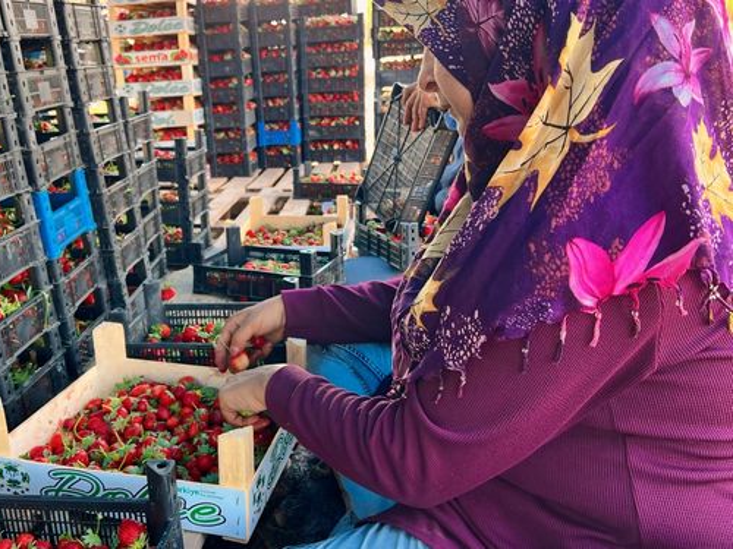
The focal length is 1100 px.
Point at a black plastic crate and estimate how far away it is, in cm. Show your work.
Location: (194, 349)
Opposite edges: (126, 346), (282, 343)
Size in pixels = sqrt((282 - 126)^2 + (346 - 343)^2) = 156 px
True size ≈ 28.3 cm
Distance from the camera = focal length * true size / size in pixels = 1100 * 28.3 / 156 = 199.6 cm
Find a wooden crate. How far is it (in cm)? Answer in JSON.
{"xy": [195, 497], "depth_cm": 159.0}
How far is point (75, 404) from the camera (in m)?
1.899
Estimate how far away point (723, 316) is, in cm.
113.8
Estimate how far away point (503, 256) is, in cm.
115.3
